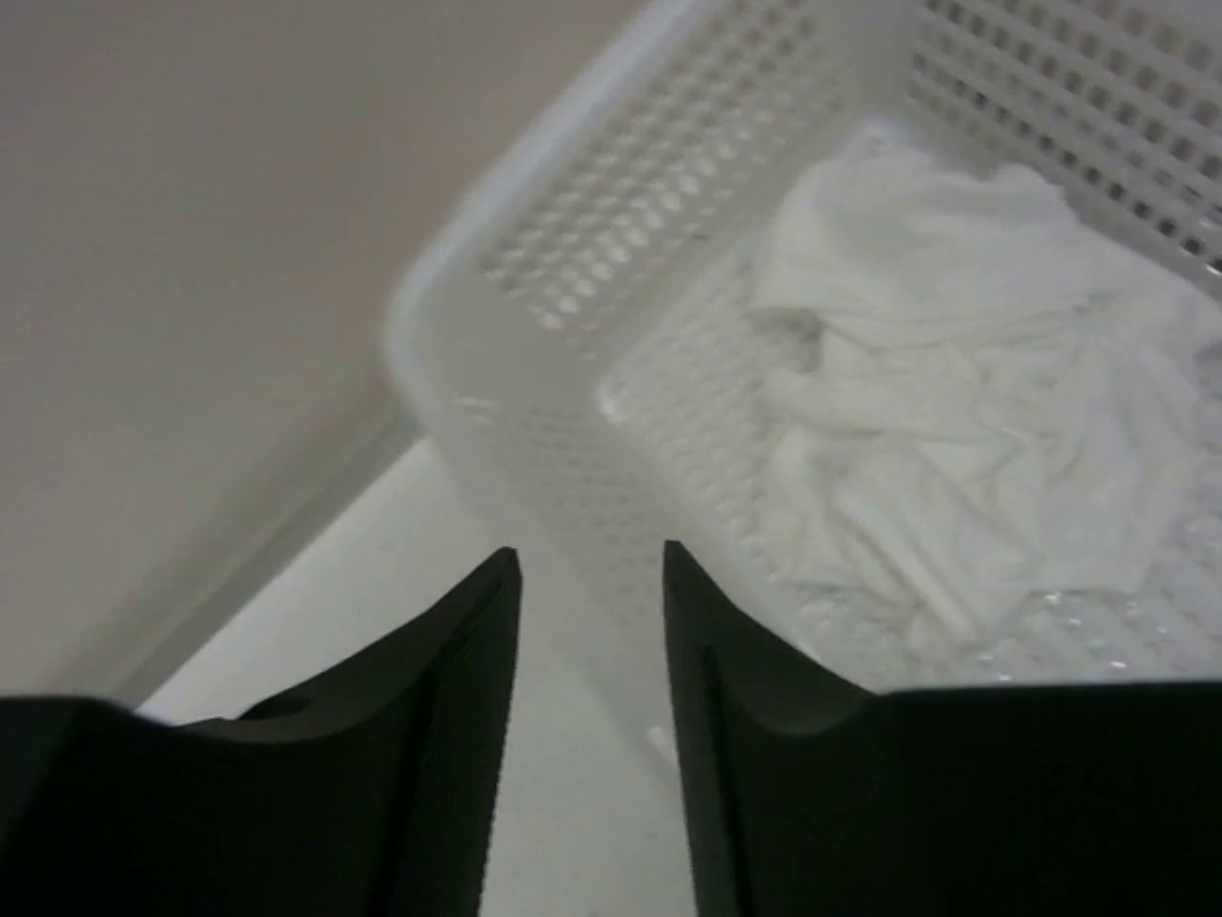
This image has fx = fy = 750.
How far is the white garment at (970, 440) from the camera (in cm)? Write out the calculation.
Real size ≈ 19.4 cm
Endpoints: (943, 656), (1006, 167)
Size in the image = √((1006 − 943)² + (656 − 167)²) = 493 px
Depth = focal length × real size ÷ size in the image = 750 × 19.4 ÷ 493 = 29.5 cm
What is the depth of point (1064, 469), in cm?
27.3
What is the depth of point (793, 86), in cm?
31.1
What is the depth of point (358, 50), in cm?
25.4
